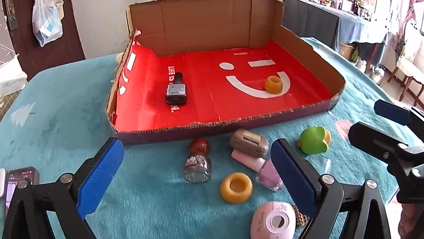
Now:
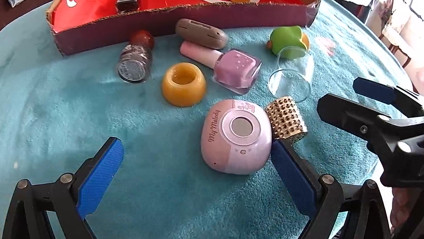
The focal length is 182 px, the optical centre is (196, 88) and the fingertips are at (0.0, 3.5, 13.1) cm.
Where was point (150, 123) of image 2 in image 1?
[213, 217]
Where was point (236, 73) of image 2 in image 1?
[274, 180]
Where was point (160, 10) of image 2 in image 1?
[217, 125]
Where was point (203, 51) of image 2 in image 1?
[250, 159]
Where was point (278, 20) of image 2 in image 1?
[306, 113]
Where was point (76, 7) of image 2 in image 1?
[126, 94]
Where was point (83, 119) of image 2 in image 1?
[157, 212]
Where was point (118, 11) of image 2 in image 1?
[169, 106]
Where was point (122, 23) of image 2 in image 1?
[183, 132]
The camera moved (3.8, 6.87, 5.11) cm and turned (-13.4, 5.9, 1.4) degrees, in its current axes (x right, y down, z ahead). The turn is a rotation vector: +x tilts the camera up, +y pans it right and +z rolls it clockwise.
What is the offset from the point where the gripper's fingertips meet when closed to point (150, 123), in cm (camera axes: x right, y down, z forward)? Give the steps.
Same point in image 1: (213, 217)
Lens distortion: too large to triangulate
Depth ~ 13.2 cm
Right of the camera = (x - centre x) * depth / focal length = (150 - 196) * 13.2 / 182 = -3.3 cm
Down from the camera = (y - centre y) * depth / focal length = (123 - 88) * 13.2 / 182 = 2.5 cm
From the fingertips = (right, down, depth) - fingertips = (-3.3, 2.5, 13.2) - (0.0, 3.5, 13.1) = (-3.3, -1.0, 0.1) cm
Would closing now pinch that exact spot? maybe
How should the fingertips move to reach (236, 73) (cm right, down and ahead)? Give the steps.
Same point in image 1: (274, 180)
Lens distortion: too large to triangulate
Depth ~ 14.6 cm
Right of the camera = (x - centre x) * depth / focal length = (236 - 196) * 14.6 / 182 = 3.2 cm
Down from the camera = (y - centre y) * depth / focal length = (73 - 88) * 14.6 / 182 = -1.2 cm
From the fingertips = (right, down, depth) - fingertips = (3.2, -1.2, 14.6) - (0.0, 3.5, 13.1) = (3.2, -4.7, 1.5) cm
Would closing now pinch that exact spot? no
